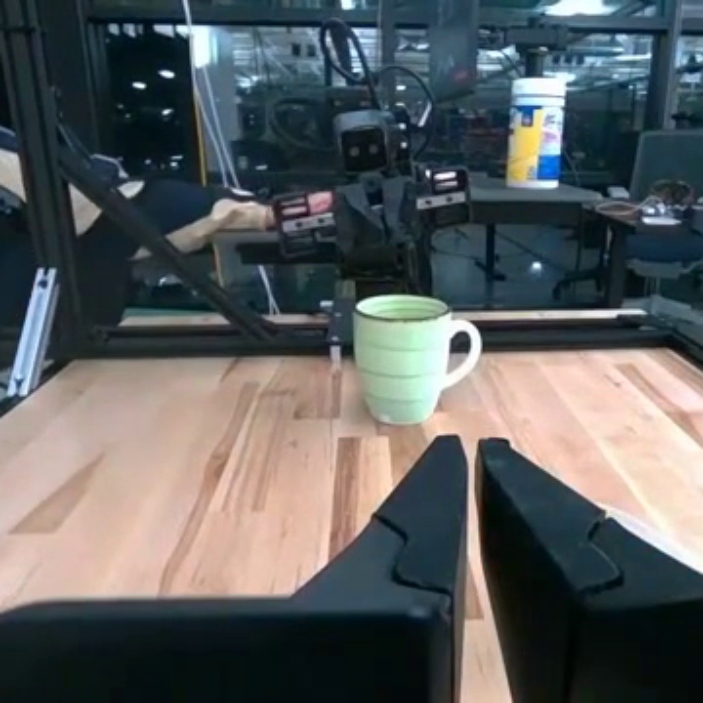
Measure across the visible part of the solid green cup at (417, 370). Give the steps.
True span ≈ 11.9 cm
Edge pixels: (417, 297), (417, 422)
Span in pixels = 422 - 297 = 125 px
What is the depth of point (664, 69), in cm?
361.8
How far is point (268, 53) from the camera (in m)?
3.325
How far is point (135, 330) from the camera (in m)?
0.807
